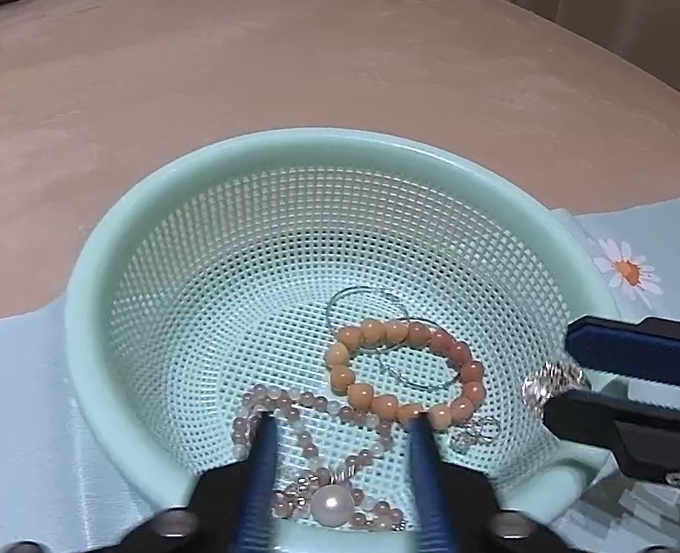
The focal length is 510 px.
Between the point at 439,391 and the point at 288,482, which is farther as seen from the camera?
the point at 439,391

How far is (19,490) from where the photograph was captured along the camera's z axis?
0.571 ft

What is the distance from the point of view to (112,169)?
0.341m

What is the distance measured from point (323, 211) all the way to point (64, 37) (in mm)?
573

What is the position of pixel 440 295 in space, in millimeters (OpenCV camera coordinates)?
(54, 10, 274)

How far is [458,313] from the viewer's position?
0.266m

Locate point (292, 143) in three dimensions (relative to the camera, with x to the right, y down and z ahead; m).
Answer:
(-0.023, -0.065, 0.244)

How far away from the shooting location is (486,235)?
0.809ft

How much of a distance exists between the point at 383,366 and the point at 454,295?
59 mm

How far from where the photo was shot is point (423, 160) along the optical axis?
0.250m

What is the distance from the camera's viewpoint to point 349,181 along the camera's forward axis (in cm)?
26.2

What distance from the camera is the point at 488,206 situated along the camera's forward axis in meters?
0.240

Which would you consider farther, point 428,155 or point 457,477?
point 428,155

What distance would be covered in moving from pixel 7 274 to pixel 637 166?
0.507 m

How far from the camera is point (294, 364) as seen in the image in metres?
0.239

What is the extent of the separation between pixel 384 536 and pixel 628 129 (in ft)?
1.680

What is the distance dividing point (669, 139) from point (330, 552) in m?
0.562

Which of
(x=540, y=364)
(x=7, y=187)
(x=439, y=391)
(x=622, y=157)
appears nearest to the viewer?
(x=540, y=364)

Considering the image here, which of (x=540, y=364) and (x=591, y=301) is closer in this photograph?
(x=591, y=301)

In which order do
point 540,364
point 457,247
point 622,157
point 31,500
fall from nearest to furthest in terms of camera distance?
point 31,500, point 540,364, point 457,247, point 622,157

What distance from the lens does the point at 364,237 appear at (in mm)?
280

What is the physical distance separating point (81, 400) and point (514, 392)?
0.183m

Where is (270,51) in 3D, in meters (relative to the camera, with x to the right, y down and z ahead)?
(-0.077, -0.249, 0.525)
